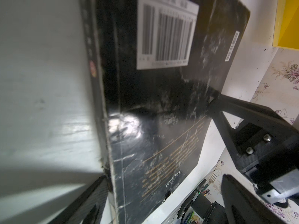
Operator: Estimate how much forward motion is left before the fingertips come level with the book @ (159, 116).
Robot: 1.7 cm ahead.
